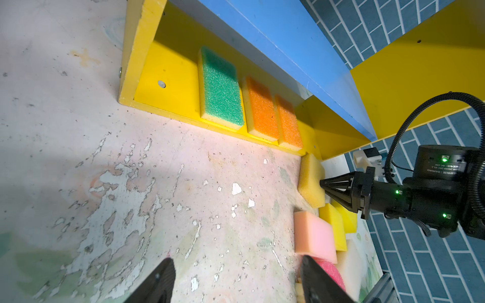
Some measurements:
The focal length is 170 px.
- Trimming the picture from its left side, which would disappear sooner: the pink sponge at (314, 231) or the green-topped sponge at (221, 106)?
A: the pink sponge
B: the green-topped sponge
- B
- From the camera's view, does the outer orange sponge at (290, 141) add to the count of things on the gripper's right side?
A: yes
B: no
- A
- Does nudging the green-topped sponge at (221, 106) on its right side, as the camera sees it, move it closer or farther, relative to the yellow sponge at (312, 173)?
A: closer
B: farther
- B
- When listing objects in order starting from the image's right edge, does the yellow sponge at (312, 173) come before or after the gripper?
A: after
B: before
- B
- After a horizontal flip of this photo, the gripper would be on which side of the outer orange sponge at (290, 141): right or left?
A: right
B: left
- A
